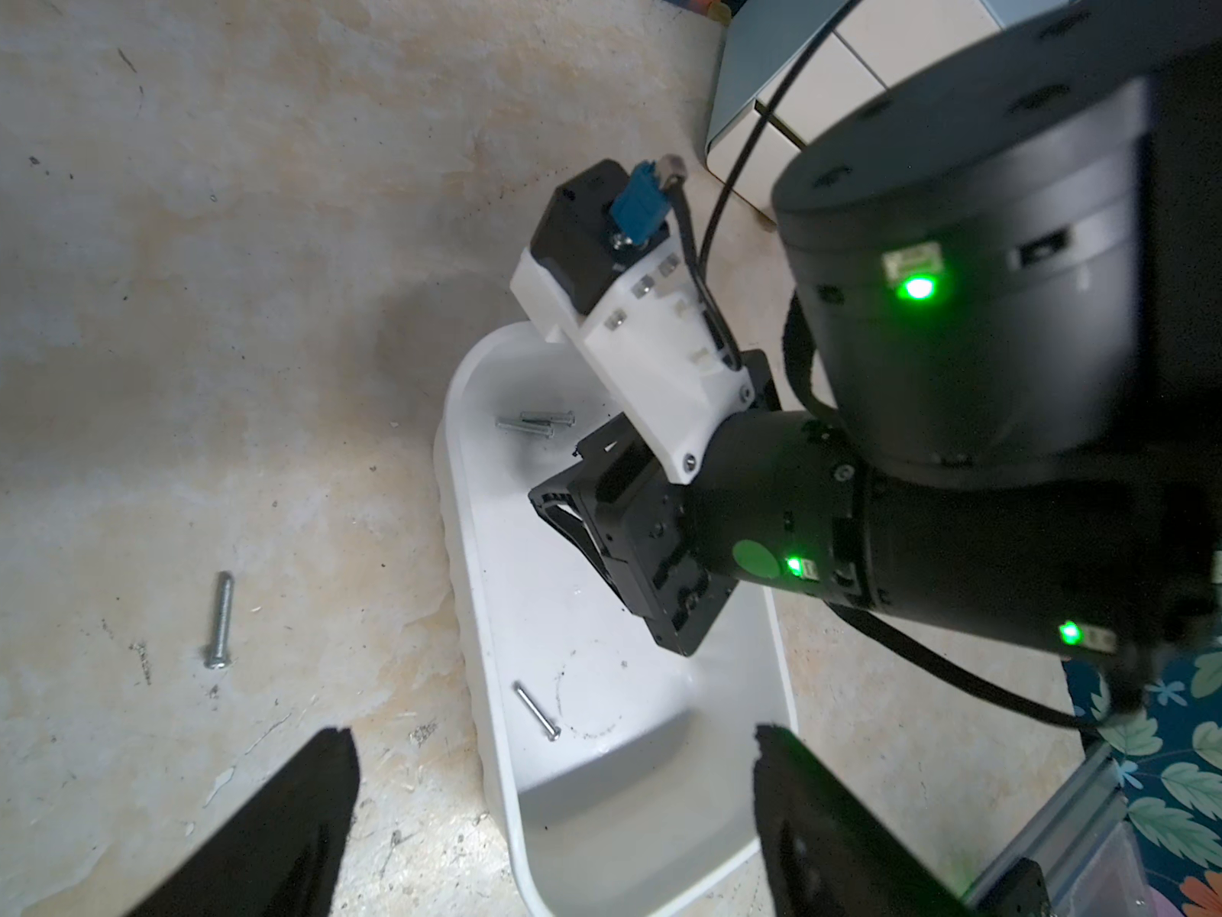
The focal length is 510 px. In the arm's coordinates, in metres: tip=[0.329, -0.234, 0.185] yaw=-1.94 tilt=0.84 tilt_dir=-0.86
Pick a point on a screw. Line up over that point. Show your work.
Screw: at (218, 660)
Spot straight below the gripper: (400, 657)
Error right in the image ≈ -0.073 m
Error up in the image ≈ 0.003 m
Image right, in the arm's axes = (cos(yaw), sin(yaw)) = (cos(-1.94), sin(-1.94)) = (-0.361, -0.933)
Image up, in the arm's axes = (-sin(yaw), cos(yaw)) = (0.933, -0.361)
Move = error right × image right + error up × image up = -0.073 × (-0.361, -0.933) + 0.003 × (0.933, -0.361) = (0.029, 0.067) m
New position = tip + move = (0.329, -0.234) + (0.029, 0.067) = (0.358, -0.167) m
Distance to move = √(0.029² + 0.067²) = 0.073 m
Lined up to begin with (within 0.02 m)? 0.073 ≥ 0.02, so no
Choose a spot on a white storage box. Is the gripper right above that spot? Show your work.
White storage box: at (620, 807)
Spot straight below the gripper: (400, 657)
Error right in the image ≈ 0.114 m
Error up in the image ≈ -0.074 m
Image right, in the arm's axes = (cos(yaw), sin(yaw)) = (cos(-1.94), sin(-1.94)) = (-0.361, -0.933)
Image up, in the arm's axes = (-sin(yaw), cos(yaw)) = (0.933, -0.361)
Move = error right × image right + error up × image up = 0.114 × (-0.361, -0.933) + (-0.074) × (0.933, -0.361) = (-0.110, -0.080) m
New position = tip + move = (0.329, -0.234) + (-0.110, -0.080) = (0.219, -0.314) m
Distance to move = √((-0.110)² + (-0.080)²) = 0.136 m
Lined up (within 0.02 m)? 0.136 ≥ 0.02, so no
